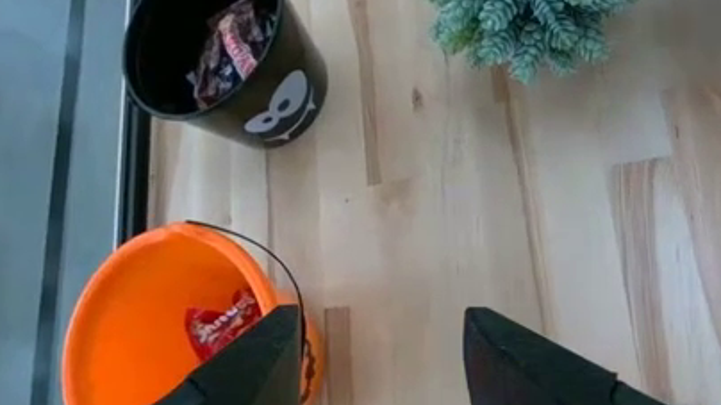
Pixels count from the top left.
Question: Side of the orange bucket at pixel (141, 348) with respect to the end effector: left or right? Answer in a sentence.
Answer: Relative to my fingers, the orange bucket is on my left.

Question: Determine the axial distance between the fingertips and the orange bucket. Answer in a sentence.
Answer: The remaining forward travel before the fingers are even with the orange bucket is 274mm.

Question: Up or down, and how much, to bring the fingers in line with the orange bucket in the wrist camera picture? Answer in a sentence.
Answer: On the wrist cam picture, the orange bucket is away from where the fingers aim, vertically, by 173mm down.

